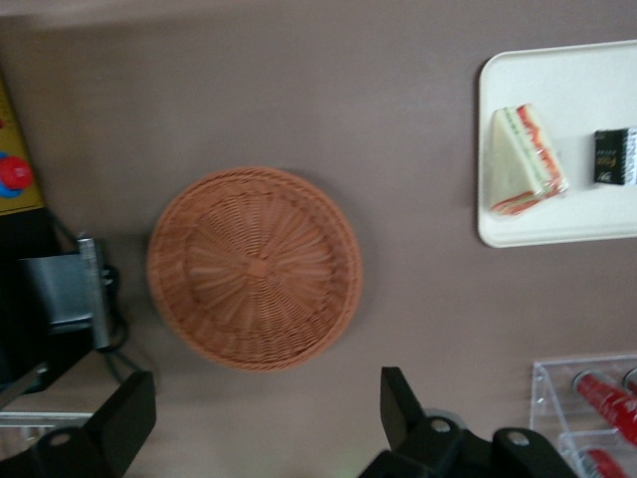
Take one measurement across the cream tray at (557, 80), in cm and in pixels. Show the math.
Physical span ≈ 26.9 cm
Edges: (556, 48), (556, 243)
Span in pixels = 243 - 48 = 195 px
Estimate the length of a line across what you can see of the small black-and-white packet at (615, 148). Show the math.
Physical span ≈ 7.1 cm
Edges: (615, 129), (615, 184)
Span in pixels = 184 - 129 = 55 px
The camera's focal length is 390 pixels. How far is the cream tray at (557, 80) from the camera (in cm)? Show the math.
Depth = focal length * physical span / span in pixels = 390 * 26.9 / 195 = 53.8 cm
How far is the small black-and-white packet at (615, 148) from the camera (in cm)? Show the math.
Depth = focal length * physical span / span in pixels = 390 * 7.1 / 55 = 50.3 cm
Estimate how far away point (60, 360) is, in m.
0.527
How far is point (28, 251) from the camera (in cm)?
51.7
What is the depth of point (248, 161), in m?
0.547
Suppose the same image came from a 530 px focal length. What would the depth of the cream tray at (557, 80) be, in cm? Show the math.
Depth = focal length * physical span / span in pixels = 530 * 26.9 / 195 = 73.1 cm
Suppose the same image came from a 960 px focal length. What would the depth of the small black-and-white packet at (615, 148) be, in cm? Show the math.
Depth = focal length * physical span / span in pixels = 960 * 7.1 / 55 = 123.9 cm
